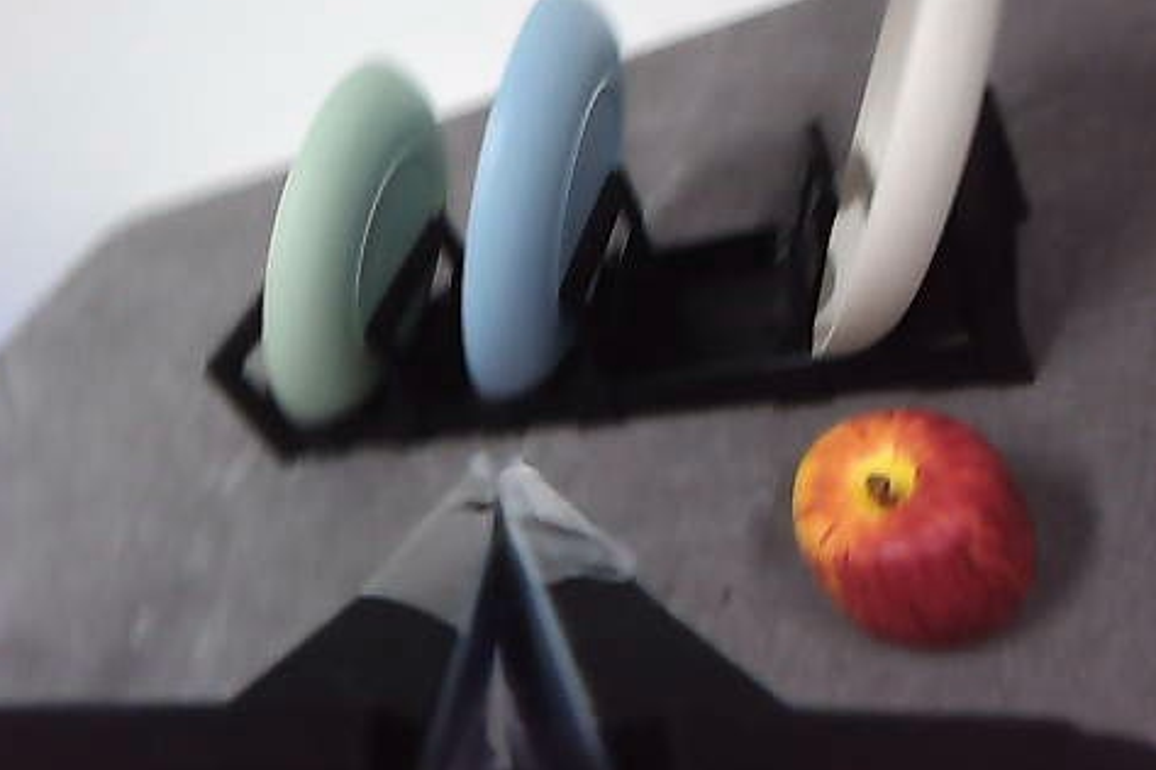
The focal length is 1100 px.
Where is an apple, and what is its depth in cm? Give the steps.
Location: (910, 512)
Opposite edges: (817, 576), (1011, 479)
Apparent size = √((1011 - 817)² + (576 - 479)²) = 217 px
True size ≈ 6.4 cm
Depth = focal length × true size / apparent size = 1100 × 6.4 / 217 = 32.4 cm
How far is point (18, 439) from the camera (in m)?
0.835
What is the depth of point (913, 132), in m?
0.351
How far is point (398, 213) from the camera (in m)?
0.556
